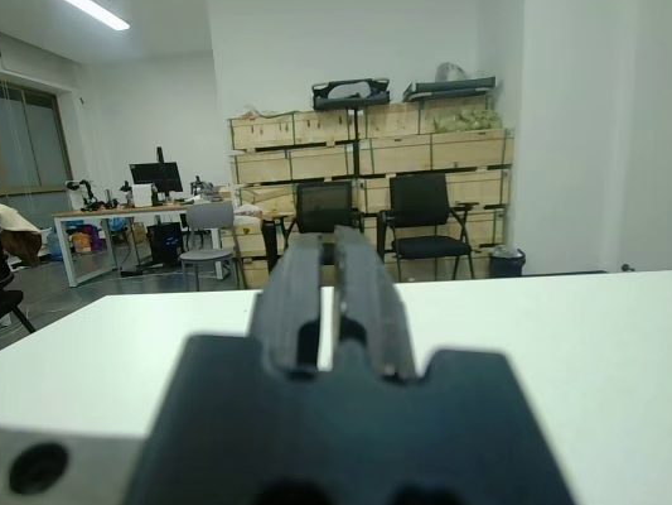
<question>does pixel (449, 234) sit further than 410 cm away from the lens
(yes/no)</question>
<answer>No.</answer>
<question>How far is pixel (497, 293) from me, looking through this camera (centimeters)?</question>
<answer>57.2 cm.</answer>
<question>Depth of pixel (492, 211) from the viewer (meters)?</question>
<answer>2.538 m.</answer>
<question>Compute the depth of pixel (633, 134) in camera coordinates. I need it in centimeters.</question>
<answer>218.8 cm.</answer>
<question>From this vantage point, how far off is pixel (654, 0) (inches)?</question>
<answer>80.1 in.</answer>
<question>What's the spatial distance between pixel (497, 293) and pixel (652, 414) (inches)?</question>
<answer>11.7 in.</answer>
